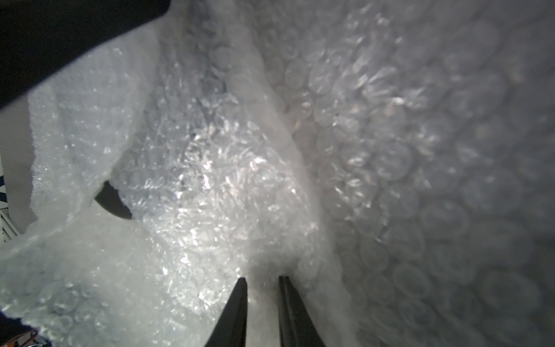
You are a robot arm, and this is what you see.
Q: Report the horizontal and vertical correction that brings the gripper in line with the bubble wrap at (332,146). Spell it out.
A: right: twenty-two millimetres, then up: sixty-four millimetres
